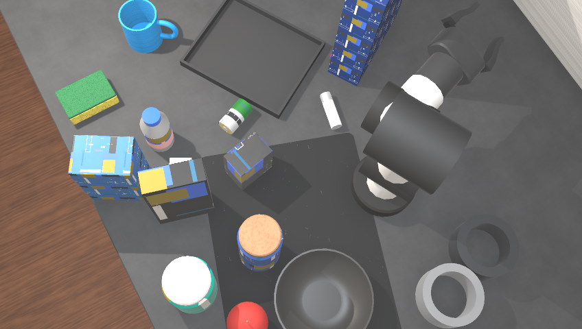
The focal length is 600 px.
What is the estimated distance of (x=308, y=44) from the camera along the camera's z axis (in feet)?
3.867

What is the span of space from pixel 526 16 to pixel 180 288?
877 millimetres

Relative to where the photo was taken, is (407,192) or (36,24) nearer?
(407,192)

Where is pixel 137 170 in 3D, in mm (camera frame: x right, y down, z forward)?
(-249, 9, 977)

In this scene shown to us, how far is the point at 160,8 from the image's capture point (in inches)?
46.81

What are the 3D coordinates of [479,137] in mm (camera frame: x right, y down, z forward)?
(357, -51, 1139)

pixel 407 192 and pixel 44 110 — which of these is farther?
pixel 44 110

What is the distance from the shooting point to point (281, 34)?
1182mm

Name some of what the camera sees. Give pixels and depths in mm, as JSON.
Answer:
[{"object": "jar", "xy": [259, 242], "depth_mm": 909}, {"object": "tray", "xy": [253, 55], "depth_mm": 1164}, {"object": "mug", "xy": [141, 19], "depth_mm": 1161}, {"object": "bottle", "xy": [156, 129], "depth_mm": 1012}]

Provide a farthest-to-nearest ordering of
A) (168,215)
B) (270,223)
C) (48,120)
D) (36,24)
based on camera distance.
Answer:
(48,120) > (36,24) > (168,215) > (270,223)

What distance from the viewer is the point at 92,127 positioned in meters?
1.101

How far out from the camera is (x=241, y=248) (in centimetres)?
92.3

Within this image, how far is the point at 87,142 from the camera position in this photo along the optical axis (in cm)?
93.5

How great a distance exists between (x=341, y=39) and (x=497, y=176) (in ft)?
1.272

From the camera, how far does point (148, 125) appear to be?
1.002 m

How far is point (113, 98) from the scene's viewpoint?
3.592 ft

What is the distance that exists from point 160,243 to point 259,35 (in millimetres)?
445

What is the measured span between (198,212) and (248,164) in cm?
12.5
